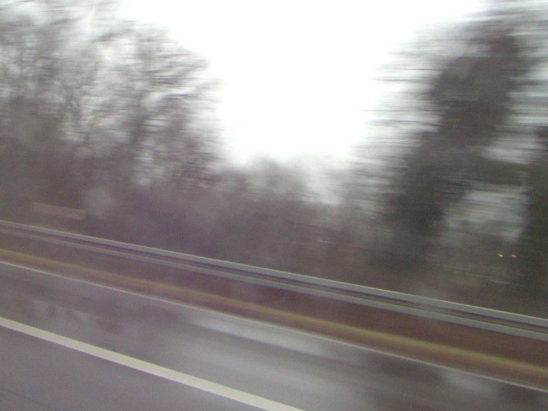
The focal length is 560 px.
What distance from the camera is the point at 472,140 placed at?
27.9m

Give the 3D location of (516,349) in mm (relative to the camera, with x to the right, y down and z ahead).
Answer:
(5095, 2976, 13178)

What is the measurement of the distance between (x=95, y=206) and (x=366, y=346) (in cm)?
2645

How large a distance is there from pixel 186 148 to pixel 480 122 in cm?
1951

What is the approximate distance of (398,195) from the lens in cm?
2904

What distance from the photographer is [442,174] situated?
95.3 feet

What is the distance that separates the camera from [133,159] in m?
47.2

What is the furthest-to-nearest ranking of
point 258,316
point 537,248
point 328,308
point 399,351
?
point 537,248 > point 328,308 > point 258,316 > point 399,351

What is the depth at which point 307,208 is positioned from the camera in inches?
2077

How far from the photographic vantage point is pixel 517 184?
68.0 ft

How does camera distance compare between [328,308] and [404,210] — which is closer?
[328,308]

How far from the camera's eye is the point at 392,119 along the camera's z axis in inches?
1198

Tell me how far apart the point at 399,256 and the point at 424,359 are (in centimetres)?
2067

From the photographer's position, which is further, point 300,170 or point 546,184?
point 300,170

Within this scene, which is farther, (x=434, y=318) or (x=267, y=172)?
(x=267, y=172)

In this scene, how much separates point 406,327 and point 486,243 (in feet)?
92.0

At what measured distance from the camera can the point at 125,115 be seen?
44.9 m

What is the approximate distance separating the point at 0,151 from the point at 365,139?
22.3m

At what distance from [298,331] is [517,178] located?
45.7 feet

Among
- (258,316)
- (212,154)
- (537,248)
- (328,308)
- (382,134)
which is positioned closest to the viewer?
(258,316)

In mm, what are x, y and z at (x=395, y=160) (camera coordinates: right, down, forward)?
(5939, -2170, 30137)

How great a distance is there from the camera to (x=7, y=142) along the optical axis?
28.5m

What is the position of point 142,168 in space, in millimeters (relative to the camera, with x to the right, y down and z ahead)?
(-11760, -3220, 49270)
